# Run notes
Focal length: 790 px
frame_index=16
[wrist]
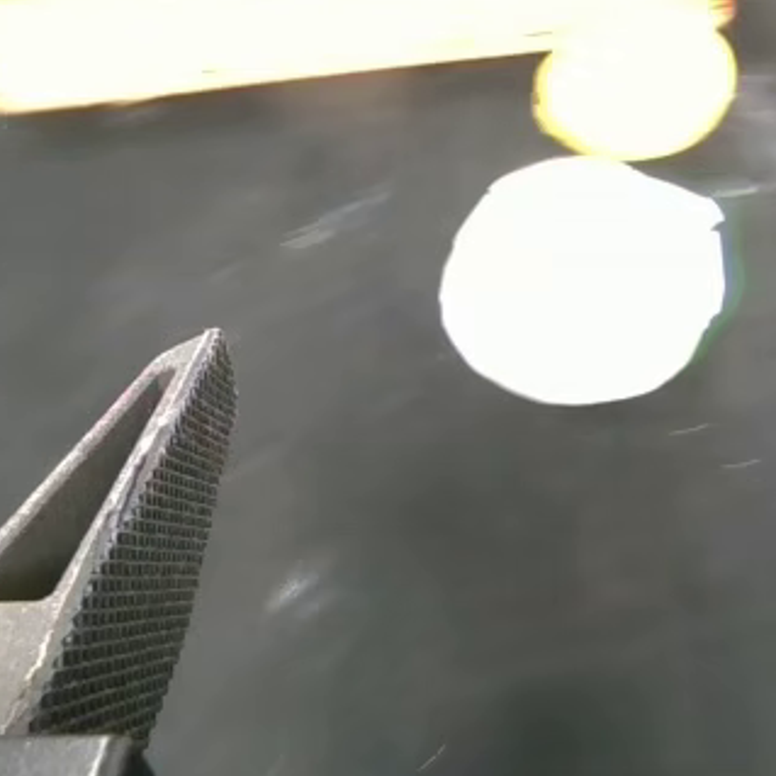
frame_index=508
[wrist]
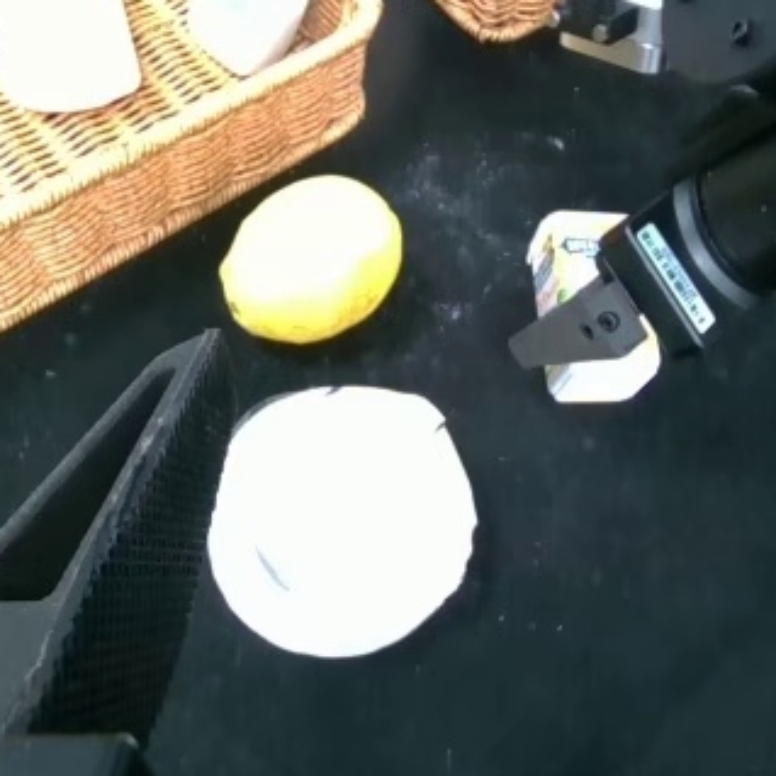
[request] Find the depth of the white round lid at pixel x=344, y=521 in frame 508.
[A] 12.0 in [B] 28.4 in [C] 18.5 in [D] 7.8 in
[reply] [A]
